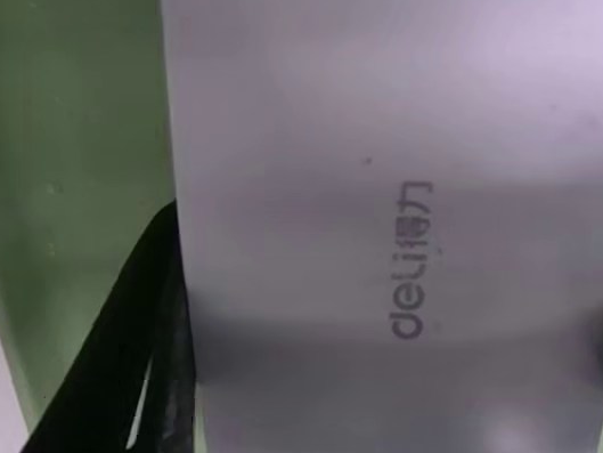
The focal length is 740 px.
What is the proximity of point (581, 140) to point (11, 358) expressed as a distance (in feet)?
0.368

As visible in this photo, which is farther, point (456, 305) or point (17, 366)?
point (17, 366)

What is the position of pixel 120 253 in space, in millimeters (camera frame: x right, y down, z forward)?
(-32, 5, 131)

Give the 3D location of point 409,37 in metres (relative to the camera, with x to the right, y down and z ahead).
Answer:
(0.013, -0.023, 0.089)

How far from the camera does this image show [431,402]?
0.111m

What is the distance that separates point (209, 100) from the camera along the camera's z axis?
0.312ft

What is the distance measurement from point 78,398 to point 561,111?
2.70 inches

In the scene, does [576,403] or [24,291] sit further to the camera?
[24,291]

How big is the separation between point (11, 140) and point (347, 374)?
0.068m

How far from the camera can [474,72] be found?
0.090 metres

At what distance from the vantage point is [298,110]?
0.094m

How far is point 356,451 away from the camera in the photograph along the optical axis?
0.382 ft

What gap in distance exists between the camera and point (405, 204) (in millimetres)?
98

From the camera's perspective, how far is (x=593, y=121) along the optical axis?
9.2 centimetres

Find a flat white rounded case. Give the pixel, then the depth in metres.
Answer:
[406,62], 0.091 metres

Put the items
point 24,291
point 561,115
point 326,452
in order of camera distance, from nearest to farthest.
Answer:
point 561,115 → point 326,452 → point 24,291

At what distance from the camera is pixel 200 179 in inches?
3.93
